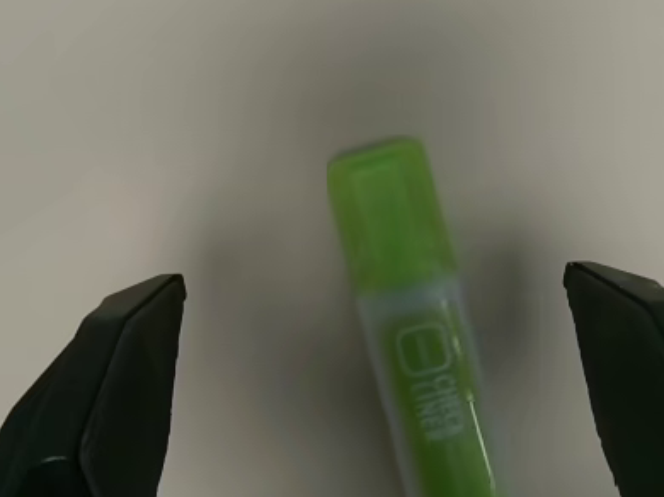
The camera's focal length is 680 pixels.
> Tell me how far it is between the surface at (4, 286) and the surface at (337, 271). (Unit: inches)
approximately 3.5 inches
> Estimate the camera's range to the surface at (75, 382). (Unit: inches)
approximately 3.4 inches
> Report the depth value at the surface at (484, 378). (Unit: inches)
approximately 6.2 inches
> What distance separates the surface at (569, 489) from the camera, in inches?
approximately 6.1 inches
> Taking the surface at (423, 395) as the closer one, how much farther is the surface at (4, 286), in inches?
approximately 0.9 inches
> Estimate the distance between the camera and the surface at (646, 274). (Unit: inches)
approximately 6.1 inches
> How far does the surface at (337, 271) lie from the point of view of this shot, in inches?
approximately 6.4 inches
